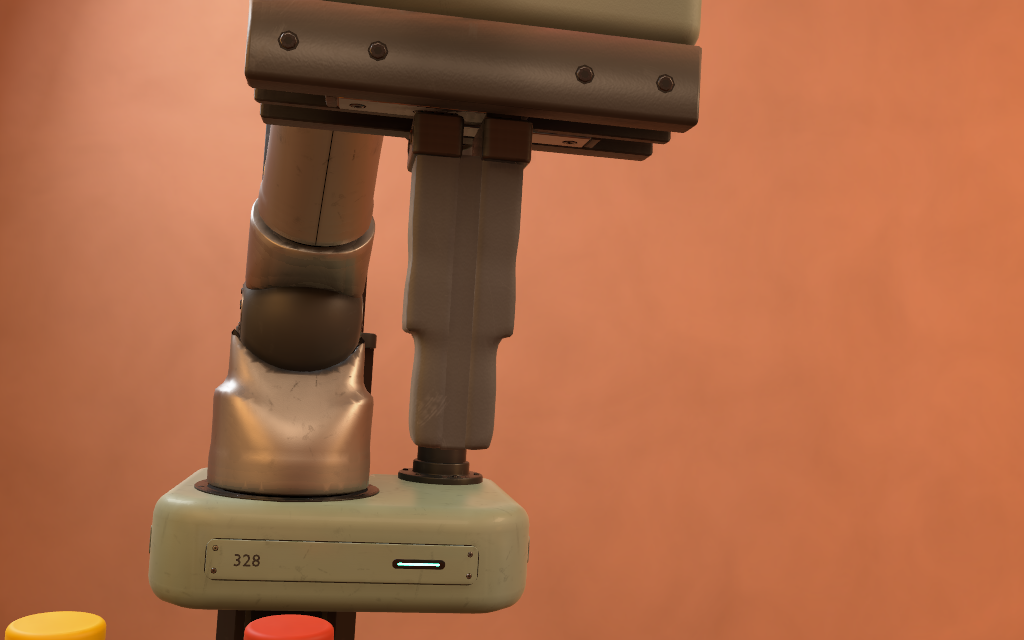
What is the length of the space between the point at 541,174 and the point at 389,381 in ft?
2.516

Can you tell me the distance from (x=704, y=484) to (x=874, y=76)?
1422mm

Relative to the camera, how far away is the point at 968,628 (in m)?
2.975

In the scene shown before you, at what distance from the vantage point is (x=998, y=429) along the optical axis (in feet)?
9.912

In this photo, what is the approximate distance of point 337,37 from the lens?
21.9 centimetres

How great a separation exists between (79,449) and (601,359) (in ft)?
4.915

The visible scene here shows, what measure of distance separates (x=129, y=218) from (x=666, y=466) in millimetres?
1719

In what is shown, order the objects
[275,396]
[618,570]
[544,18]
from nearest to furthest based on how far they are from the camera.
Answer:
[544,18], [275,396], [618,570]

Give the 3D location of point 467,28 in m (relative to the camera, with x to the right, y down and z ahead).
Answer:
(-0.011, -0.070, 0.224)

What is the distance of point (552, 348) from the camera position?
2.783 m

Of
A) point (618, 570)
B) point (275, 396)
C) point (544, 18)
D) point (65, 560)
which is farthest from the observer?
point (618, 570)

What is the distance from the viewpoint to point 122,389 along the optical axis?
2573 millimetres

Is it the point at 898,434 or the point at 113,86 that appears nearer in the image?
the point at 113,86

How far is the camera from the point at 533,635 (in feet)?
8.985

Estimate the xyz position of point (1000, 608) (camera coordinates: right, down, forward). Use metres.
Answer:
(1.576, 0.931, 2.997)

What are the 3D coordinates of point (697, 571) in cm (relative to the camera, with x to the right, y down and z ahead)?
(56.5, 76.6, 283.1)

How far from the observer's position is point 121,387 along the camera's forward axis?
8.442 ft

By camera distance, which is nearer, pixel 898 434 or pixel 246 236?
pixel 246 236

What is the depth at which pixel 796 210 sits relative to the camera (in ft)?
9.622

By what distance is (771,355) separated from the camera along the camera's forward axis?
2.899 m

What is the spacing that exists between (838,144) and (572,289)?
3.259ft

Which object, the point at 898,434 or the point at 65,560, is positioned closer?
the point at 65,560

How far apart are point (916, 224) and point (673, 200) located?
2.697 feet
